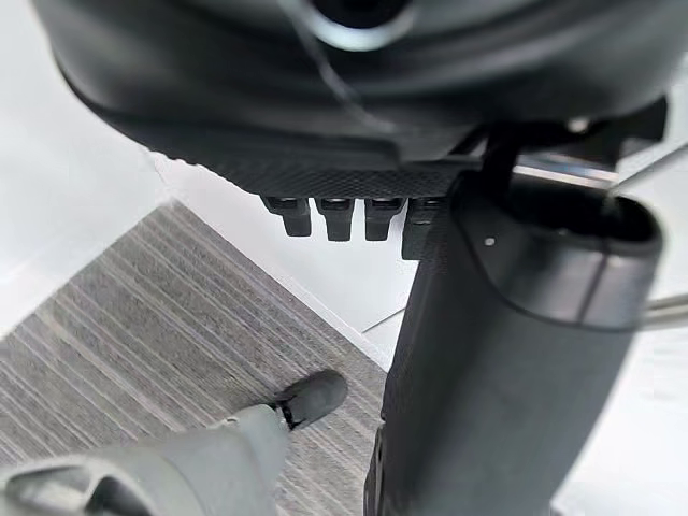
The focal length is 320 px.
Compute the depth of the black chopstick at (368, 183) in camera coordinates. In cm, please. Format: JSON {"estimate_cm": null}
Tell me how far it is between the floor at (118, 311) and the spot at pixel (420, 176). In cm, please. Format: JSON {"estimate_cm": 63.7}
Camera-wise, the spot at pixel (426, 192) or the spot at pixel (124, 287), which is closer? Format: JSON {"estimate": "spot at pixel (426, 192)"}
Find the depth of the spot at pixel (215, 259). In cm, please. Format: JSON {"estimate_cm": 58.7}
